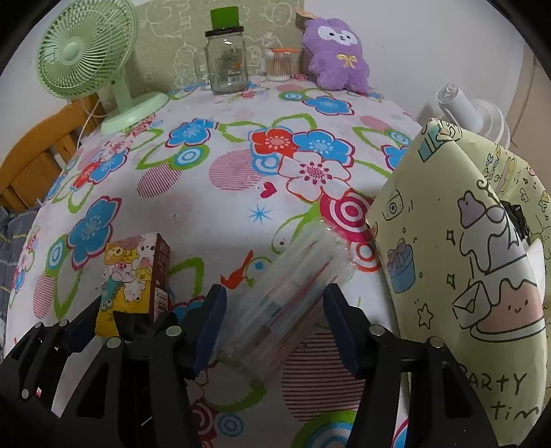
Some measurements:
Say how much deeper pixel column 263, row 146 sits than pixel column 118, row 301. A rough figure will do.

~0.12 meters

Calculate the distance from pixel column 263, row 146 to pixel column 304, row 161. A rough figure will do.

~0.05 meters

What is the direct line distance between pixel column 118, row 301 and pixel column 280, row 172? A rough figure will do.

~0.17 meters

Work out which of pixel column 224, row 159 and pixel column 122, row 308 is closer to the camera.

pixel column 122, row 308

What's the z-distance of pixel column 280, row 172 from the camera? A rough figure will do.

~0.19 meters

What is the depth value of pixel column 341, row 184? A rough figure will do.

~0.18 meters

